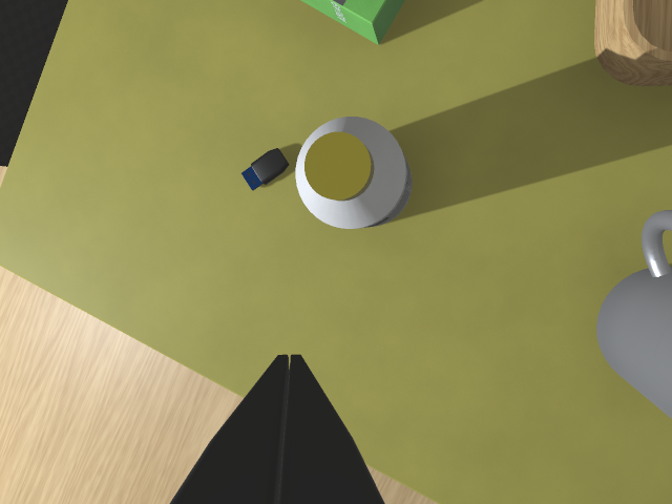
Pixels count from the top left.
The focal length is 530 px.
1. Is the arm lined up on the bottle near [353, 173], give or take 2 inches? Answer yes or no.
Yes
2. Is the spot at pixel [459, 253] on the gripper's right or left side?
Right
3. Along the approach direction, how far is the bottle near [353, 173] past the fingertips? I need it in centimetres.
9.5 centimetres
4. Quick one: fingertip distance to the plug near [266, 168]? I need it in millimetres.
212 millimetres
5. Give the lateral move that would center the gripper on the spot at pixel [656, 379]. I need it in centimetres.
Right: 16.2 centimetres
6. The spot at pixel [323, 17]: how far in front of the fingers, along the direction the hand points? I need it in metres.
0.254 metres
